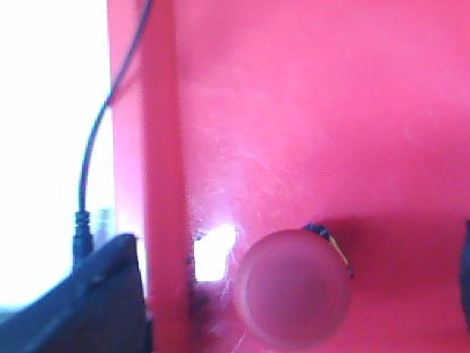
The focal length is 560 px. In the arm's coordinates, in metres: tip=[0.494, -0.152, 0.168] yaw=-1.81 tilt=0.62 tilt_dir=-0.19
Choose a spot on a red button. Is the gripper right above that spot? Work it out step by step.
Red button: at (292, 287)
Where the gripper would land: (315, 270)
Error right in the image ≈ -0.007 m
Error up in the image ≈ -0.005 m
Image right, in the arm's axes = (cos(yaw), sin(yaw)) = (cos(-1.81), sin(-1.81)) = (-0.237, -0.972)
Image up, in the arm's axes = (-sin(yaw), cos(yaw)) = (0.972, -0.237)
Move = error right × image right + error up × image up = -0.007 × (-0.237, -0.972) + (-0.005) × (0.972, -0.237) = (-0.003, 0.008) m
Target = tip + move = (0.494, -0.152) + (-0.003, 0.008) = (0.491, -0.144) m
Length of the move = √((-0.003)² + 0.008²) = 0.009 m
Lined up (within 0.02 m)? 0.009 < 0.02, so yes
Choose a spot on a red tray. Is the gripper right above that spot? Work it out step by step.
Red tray: at (418, 82)
Where the gripper would land: (315, 270)
Error right in the image ≈ 0.051 m
Error up in the image ≈ 0.086 m
Image right, in the arm's axes = (cos(yaw), sin(yaw)) = (cos(-1.81), sin(-1.81)) = (-0.237, -0.972)
Image up, in the arm's axes = (-sin(yaw), cos(yaw)) = (0.972, -0.237)
Move = error right × image right + error up × image up = 0.051 × (-0.237, -0.972) + 0.086 × (0.972, -0.237) = (0.072, -0.070) m
Target = tip + move = (0.494, -0.152) + (0.072, -0.070) = (0.566, -0.222) m
Length of the move = √(0.072² + (-0.070)²) = 0.100 m
Lined up (within 0.02 m)? 0.100 ≥ 0.02, so no
